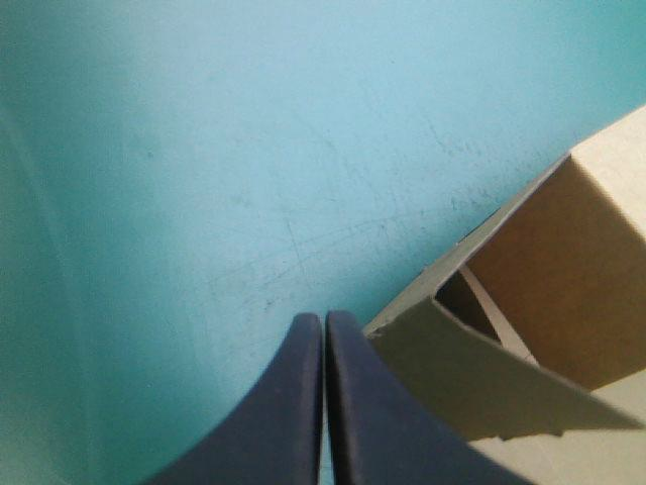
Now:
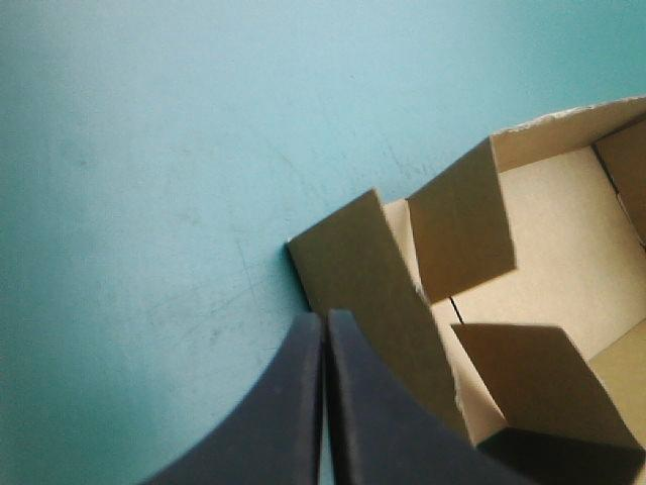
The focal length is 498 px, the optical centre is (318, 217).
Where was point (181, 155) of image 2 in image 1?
[234, 144]
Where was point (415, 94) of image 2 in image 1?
[457, 74]
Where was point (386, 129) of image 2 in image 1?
[427, 111]
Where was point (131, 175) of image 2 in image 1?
[191, 163]
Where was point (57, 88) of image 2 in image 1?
[125, 89]
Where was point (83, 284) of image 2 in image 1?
[153, 260]
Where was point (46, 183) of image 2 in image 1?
[120, 173]
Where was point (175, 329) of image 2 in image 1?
[233, 300]
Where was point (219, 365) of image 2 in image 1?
[273, 331]
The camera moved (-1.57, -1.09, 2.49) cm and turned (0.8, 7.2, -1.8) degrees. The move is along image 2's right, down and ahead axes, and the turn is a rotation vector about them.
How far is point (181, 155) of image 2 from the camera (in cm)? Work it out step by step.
In image 1: (234, 144)
Lens distortion: small
Without the rotation = (234, 144) rotated by (-0.8, -7.2, 1.8) degrees = (170, 145)
Parallax in x = 170 - 181 = -11 px
Pixels from centre = 170 - 318 = -148 px
Depth = (focal length * move right - pixels from centre * move ahead) / parallax = (498 * (-1.57) - (-148) * 2.49) / (-11) = (-781.86 - (-368.52)) / (-11) = -413.34 / (-11) = 37.6 cm
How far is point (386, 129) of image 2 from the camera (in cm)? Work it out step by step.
In image 1: (427, 111)
Lens distortion: small
Without the rotation = (427, 111) rotated by (-0.8, -7.2, 1.8) degrees = (366, 123)
Parallax in x = 366 - 386 = -20 px
Pixels from centre = 366 - 318 = 48 px
Depth = (focal length * move right - pixels from centre * move ahead) / parallax = (498 * (-1.57) - 48 * 2.49) / (-20) = (-781.86 - 119.52) / (-20) = -901.38 / (-20) = 45.1 cm
